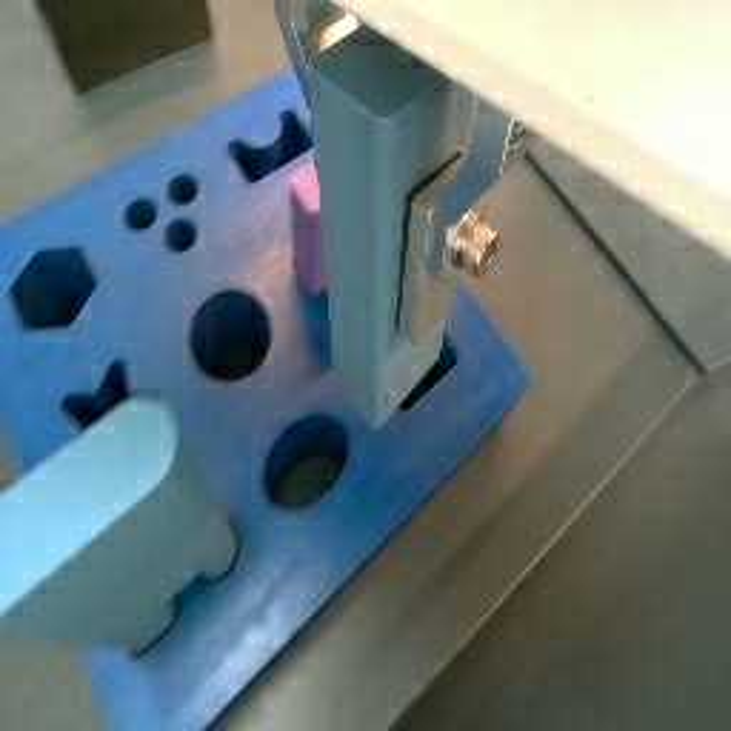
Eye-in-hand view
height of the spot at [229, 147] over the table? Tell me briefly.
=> It's 4.8 centimetres up.
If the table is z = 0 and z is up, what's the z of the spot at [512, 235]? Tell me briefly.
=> Its height is 0.0 centimetres.
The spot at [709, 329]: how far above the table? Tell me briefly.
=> Its height is 1.7 centimetres.
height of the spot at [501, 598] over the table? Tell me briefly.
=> It's 0.0 centimetres up.
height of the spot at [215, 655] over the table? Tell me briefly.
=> It's 4.9 centimetres up.
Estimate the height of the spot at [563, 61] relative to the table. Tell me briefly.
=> It's 21.9 centimetres up.
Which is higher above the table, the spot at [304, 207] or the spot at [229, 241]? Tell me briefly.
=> The spot at [304, 207] is higher.
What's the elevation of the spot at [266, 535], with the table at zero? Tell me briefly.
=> It's 4.9 centimetres up.
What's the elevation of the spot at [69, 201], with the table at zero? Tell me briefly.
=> It's 5.0 centimetres up.
